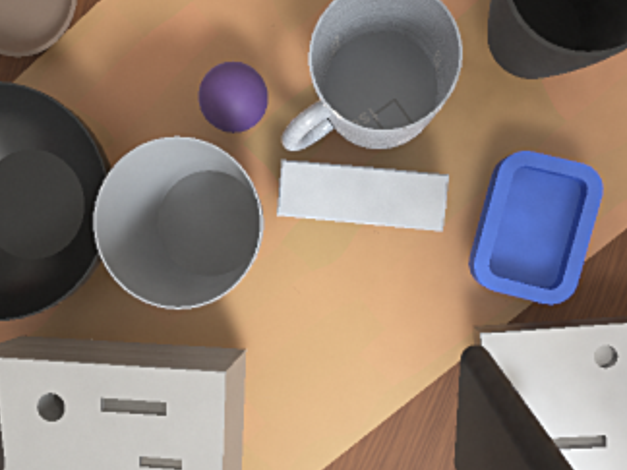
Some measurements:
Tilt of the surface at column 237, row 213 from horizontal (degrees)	0
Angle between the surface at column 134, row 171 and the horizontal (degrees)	83
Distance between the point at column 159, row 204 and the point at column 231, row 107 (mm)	84
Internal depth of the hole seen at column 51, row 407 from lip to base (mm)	22
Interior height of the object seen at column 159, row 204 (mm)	79
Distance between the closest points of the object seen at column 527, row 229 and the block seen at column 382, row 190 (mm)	24
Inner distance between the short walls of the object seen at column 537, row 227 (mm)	68
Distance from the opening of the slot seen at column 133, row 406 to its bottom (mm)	6
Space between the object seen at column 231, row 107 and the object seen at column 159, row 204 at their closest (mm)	20
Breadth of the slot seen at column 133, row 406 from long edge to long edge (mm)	8
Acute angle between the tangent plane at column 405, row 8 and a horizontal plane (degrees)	89
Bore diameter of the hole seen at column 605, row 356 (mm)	13
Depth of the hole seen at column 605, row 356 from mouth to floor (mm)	8
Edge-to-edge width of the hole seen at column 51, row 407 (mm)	17
